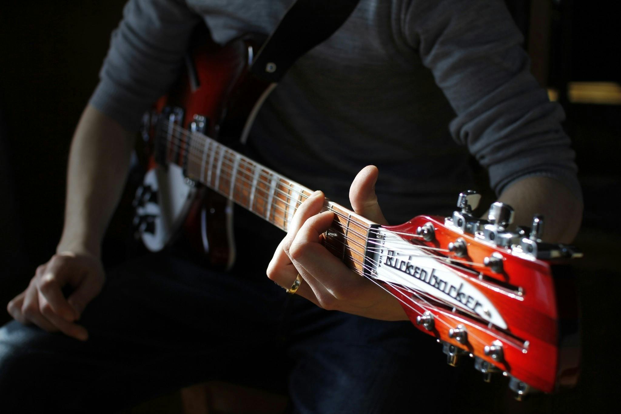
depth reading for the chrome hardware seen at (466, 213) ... 60.4 cm
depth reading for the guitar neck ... 84.9 cm
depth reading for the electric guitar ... 63.0 cm
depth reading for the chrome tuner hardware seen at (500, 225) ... 57.4 cm
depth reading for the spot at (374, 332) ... 87.5 cm
